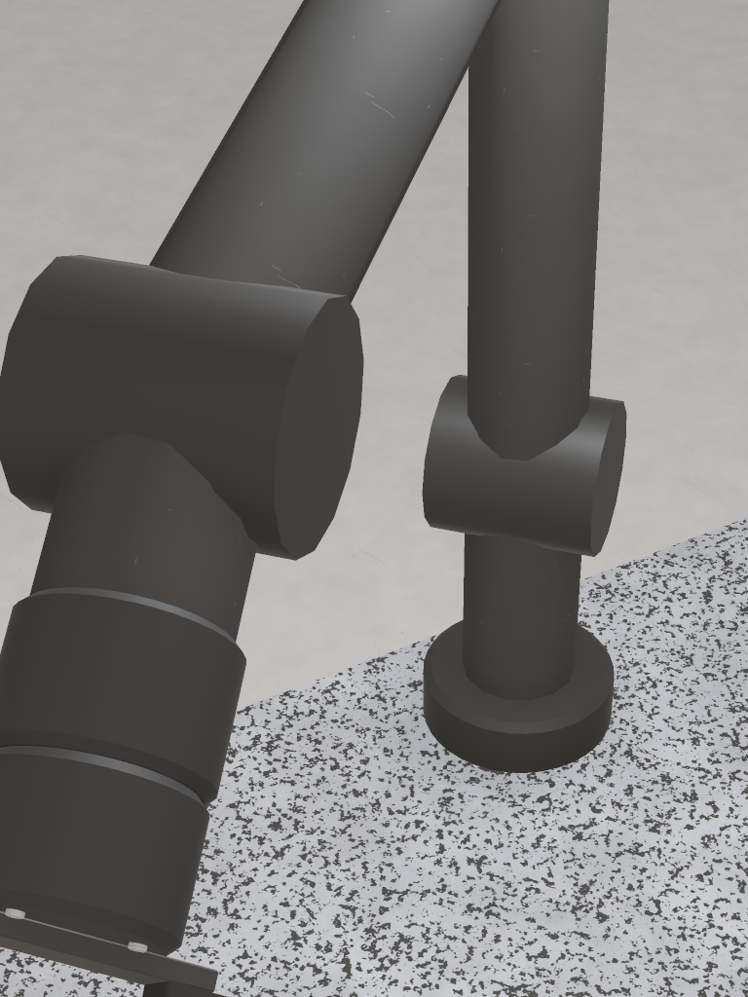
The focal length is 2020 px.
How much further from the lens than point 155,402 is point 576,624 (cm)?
49.2 centimeters.
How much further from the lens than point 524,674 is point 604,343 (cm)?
193.5 centimeters.
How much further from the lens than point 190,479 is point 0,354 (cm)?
241.2 centimeters.
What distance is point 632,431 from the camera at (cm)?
Roughly 277.5 centimeters from the viewpoint.
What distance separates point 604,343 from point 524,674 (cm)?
It comes to 197.8 centimeters.
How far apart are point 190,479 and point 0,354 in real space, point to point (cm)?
Around 247.2 centimeters.
